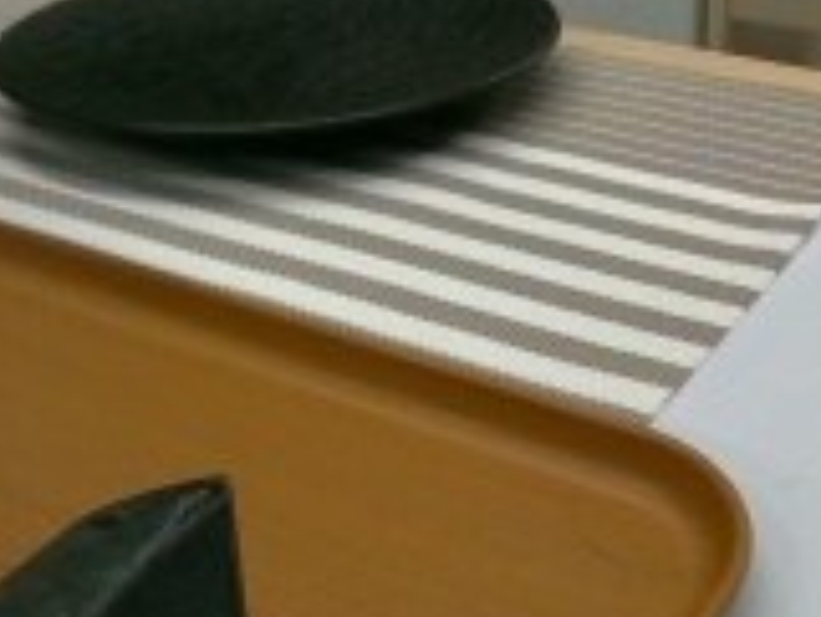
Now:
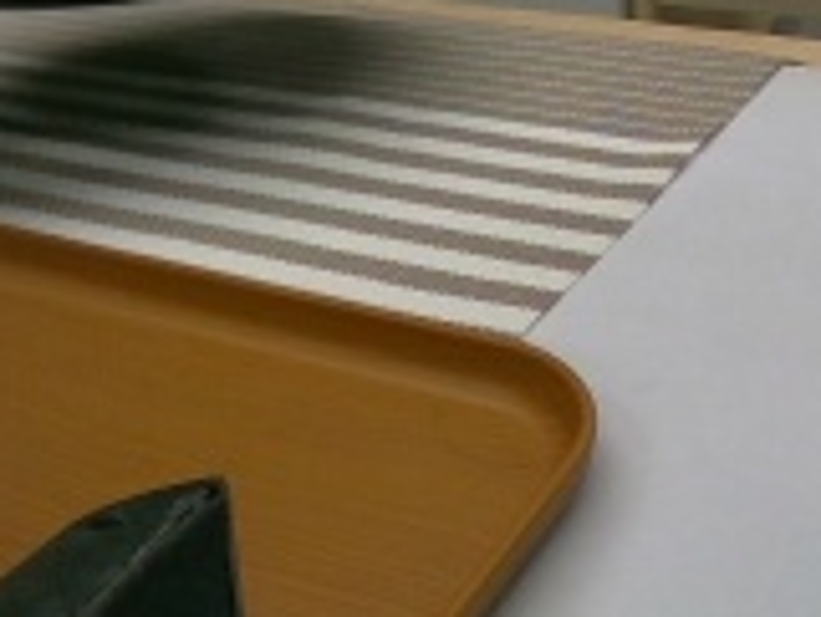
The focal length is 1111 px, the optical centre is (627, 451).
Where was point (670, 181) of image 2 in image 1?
[798, 247]
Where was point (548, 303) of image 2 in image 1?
[679, 381]
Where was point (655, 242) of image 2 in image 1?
[787, 317]
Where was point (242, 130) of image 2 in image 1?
[350, 159]
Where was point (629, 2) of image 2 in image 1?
[703, 14]
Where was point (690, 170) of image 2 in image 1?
[818, 236]
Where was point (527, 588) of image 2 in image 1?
out of view
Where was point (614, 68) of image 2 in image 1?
[730, 114]
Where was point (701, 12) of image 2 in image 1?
[774, 30]
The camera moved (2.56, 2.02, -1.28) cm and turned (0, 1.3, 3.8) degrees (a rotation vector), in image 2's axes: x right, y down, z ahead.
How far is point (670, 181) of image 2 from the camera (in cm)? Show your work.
In image 1: (798, 247)
Lens distortion: small
Without the rotation = (798, 247) rotated by (0, -1.3, -3.8) degrees = (758, 238)
Parallax in x = 758 − 670 = 88 px
Pixels from centre = 758 − 627 = 131 px
Depth = (focal length × move right − pixels from centre × move ahead) / parallax = (1111 × 2.56 − 131 × (-1.28)) / 88 = (2844.16 − (-167.68)) / 88 = 3011.84 / 88 = 34.2 cm
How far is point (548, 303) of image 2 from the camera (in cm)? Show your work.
In image 1: (679, 381)
Lens distortion: small
Without the rotation = (679, 381) rotated by (0, -1.3, -3.8) degrees = (649, 379)
Parallax in x = 649 − 548 = 101 px
Pixels from centre = 649 − 627 = 22 px
Depth = (focal length × move right − pixels from centre × move ahead) / parallax = (1111 × 2.56 − 22 × (-1.28)) / 101 = (2844.16 − (-28.16)) / 101 = 2872.32 / 101 = 28.4 cm
